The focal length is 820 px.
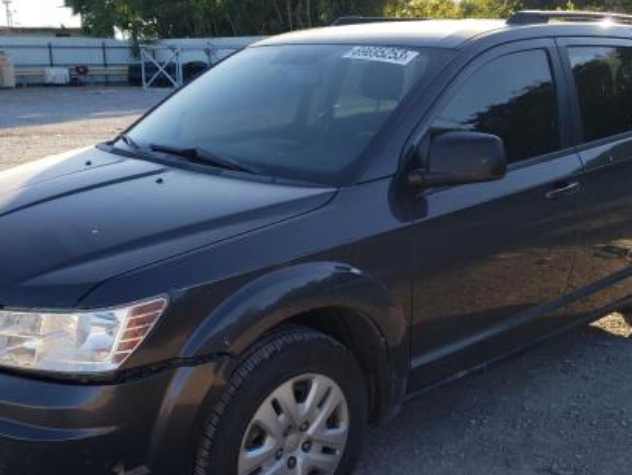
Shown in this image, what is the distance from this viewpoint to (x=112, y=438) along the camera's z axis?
2378 millimetres

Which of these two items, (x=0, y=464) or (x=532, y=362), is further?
(x=532, y=362)

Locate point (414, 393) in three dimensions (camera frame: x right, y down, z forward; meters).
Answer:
(0.40, 0.64, 3.40)

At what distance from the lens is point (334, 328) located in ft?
10.1

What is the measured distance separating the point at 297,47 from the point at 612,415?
2342mm

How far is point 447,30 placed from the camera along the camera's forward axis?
3.77m

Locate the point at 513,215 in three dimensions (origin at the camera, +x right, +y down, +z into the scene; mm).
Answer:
(851, -92, 3626)

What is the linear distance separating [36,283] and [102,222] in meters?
0.42

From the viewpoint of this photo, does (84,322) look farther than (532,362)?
No

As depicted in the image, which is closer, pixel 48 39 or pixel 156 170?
pixel 156 170

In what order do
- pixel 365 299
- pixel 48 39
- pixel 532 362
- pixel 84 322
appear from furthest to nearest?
pixel 48 39, pixel 532 362, pixel 365 299, pixel 84 322

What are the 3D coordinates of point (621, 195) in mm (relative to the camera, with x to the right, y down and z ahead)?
(1540, -208, 4277)

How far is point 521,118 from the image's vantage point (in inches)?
149

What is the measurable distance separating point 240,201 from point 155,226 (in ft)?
1.14

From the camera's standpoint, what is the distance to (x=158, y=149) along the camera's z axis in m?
3.69

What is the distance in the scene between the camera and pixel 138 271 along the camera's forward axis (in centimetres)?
245

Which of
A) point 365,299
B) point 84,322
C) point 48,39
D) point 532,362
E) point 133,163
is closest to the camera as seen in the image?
point 84,322

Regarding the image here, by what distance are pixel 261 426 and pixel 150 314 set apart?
23.8 inches

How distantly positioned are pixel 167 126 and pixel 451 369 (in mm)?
1724

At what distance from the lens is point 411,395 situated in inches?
133

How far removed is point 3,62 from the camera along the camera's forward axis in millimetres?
32776

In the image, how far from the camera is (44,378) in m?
2.38

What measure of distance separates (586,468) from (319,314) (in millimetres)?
1447
